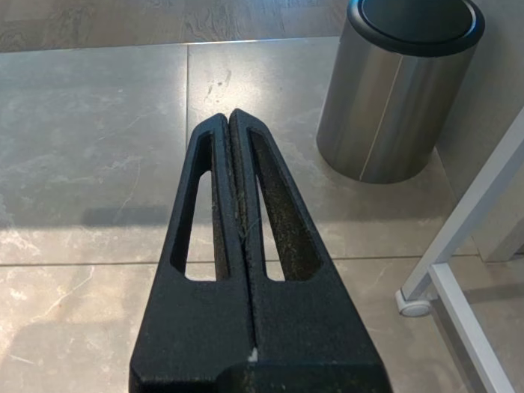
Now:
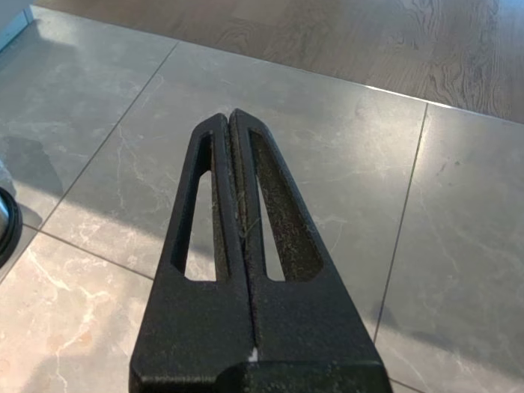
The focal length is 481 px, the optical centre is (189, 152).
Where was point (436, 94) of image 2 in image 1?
[193, 36]
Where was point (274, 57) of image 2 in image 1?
[51, 45]
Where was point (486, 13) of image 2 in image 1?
out of view
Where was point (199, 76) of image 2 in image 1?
out of view
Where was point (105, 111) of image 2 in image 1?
out of view
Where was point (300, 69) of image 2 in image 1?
[77, 48]
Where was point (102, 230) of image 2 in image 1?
out of view
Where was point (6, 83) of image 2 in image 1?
out of view
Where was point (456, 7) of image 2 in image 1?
out of view
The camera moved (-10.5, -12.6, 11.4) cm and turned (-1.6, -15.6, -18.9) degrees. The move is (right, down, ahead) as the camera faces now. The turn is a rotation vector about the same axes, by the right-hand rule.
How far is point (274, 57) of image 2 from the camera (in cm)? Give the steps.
Match in image 1: (51, 45)
Lens distortion: small
Corrected for the turn = (51, 45) rotated by (1.6, 15.6, 18.9) degrees = (226, 17)
Disparity in x = 226 − 274 = -48 px
Pixels from centre = 226 − 189 = 37 px
Depth = (focal length × move right − pixels from centre × move ahead) ÷ disparity = (481 × (-10.5) − 37 × 11.4) ÷ (-48) = (-5050.5 − 421.8) ÷ (-48) = -5472.3 ÷ (-48) = 114.0 cm
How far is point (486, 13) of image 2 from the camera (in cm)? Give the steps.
Match in image 1: out of view, so can't triangulate
Depth ≈ 119.1 cm
